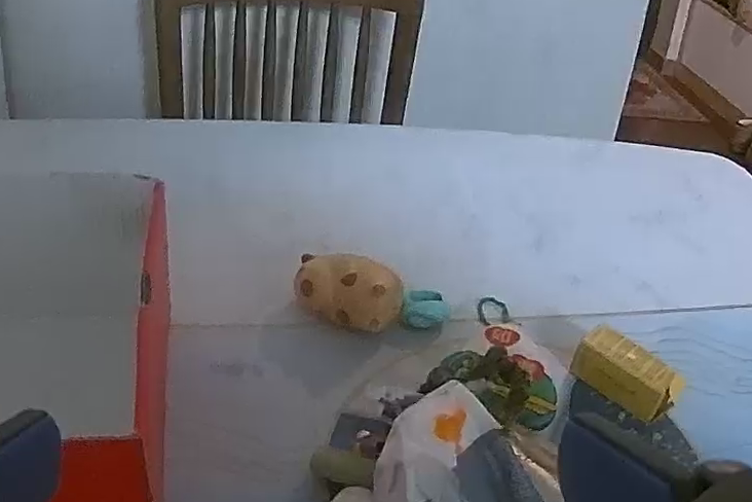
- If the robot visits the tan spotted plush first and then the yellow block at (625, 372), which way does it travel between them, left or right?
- Right
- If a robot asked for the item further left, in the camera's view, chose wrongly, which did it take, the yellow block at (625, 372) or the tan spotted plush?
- The yellow block
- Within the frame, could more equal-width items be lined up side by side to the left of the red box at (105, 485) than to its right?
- No
